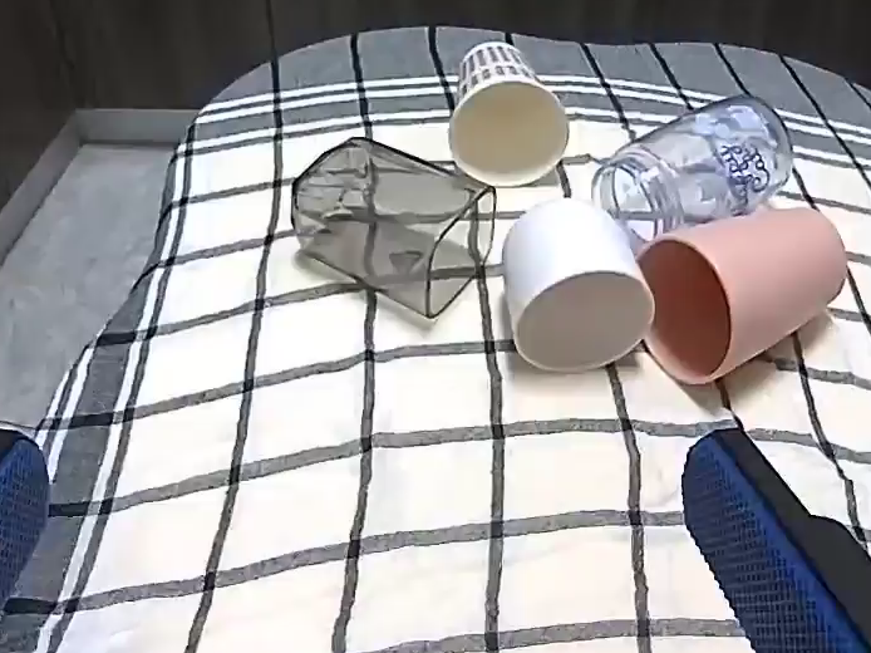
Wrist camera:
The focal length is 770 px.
Were the wrist camera rolled upside down about its lens axis, would the pink cup at pixel column 733, row 285 show up to the right or left of the white cup at pixel column 579, row 303?

left

After rotating the image a quarter turn to the left, would the white cup at pixel column 579, row 303 sit above or below the pink cup at pixel column 733, row 285?

below

